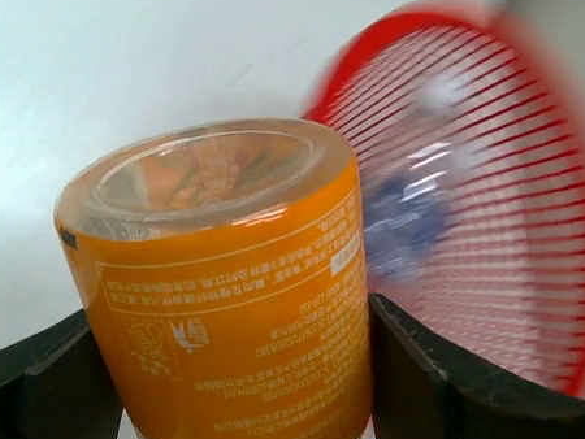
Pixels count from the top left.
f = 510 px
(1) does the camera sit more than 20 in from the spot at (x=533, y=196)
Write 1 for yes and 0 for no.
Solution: 0
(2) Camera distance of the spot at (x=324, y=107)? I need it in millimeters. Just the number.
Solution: 260
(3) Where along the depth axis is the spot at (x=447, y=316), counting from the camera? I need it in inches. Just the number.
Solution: 15.1
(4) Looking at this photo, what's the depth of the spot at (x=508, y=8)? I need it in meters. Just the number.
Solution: 0.748
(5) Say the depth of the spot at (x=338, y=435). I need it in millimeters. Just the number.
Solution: 104
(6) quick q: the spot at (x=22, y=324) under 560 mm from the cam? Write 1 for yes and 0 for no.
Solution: 1
